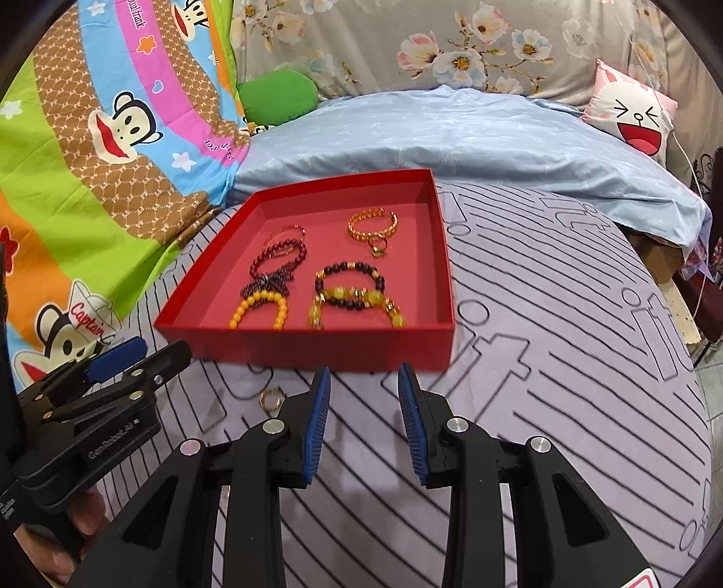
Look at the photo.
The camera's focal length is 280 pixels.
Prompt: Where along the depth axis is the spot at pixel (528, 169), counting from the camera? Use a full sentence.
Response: The estimated depth of the spot at pixel (528, 169) from the camera is 379 mm.

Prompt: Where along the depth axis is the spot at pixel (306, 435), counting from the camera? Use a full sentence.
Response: The estimated depth of the spot at pixel (306, 435) from the camera is 77 mm.

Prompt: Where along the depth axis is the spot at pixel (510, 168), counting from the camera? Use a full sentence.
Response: The estimated depth of the spot at pixel (510, 168) from the camera is 388 mm.

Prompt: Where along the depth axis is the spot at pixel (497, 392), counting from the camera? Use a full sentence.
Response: The estimated depth of the spot at pixel (497, 392) from the camera is 161 mm.

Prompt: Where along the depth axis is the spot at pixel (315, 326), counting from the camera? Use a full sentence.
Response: The estimated depth of the spot at pixel (315, 326) from the camera is 219 mm.

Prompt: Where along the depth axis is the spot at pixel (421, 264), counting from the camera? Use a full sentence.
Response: The estimated depth of the spot at pixel (421, 264) from the camera is 254 mm.

